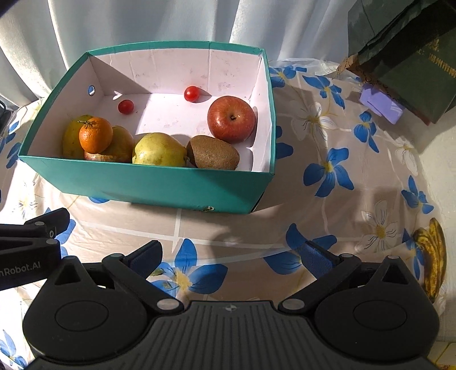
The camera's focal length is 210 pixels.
width of the red apple	6.4 cm
d(the teal box at (152, 75), the red apple at (231, 118))	16.3 cm
